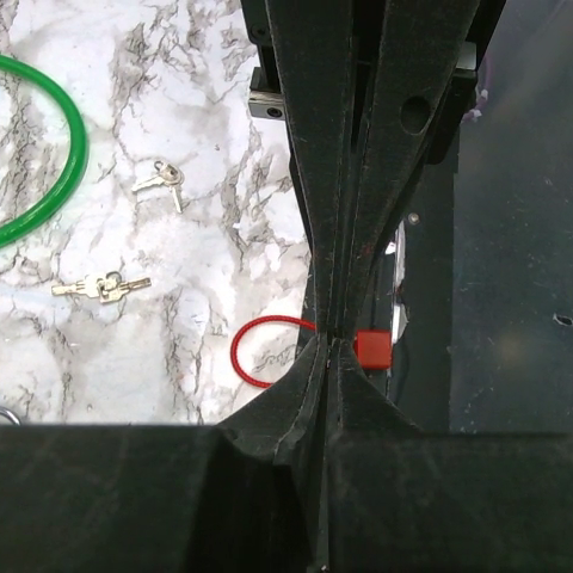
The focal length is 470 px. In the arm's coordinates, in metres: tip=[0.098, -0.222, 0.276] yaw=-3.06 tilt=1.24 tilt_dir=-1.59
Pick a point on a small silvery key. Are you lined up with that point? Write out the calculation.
Small silvery key: pixel (168, 176)
Where the gripper would land, going straight down: (255, 421)
Gap right in the image ~ -0.095 m
Gap up in the image ~ 0.213 m
Image right, in the arm's axes = (cos(yaw), sin(yaw)) = (cos(-3.06), sin(-3.06)) = (-0.997, -0.082)
Image up, in the arm's axes = (-sin(yaw), cos(yaw)) = (0.082, -0.997)
Move = gap right * image right + gap up * image up = -0.095 * (-0.997, -0.082) + 0.213 * (0.082, -0.997) = (0.112, -0.205) m
Target = tip + move = (0.098, -0.222) + (0.112, -0.205) = (0.210, -0.427) m
Length of the move = sqrt(0.112**2 + (-0.205)**2) = 0.234 m
Lined up (within 0.02 m)? 0.234 >= 0.02, so no
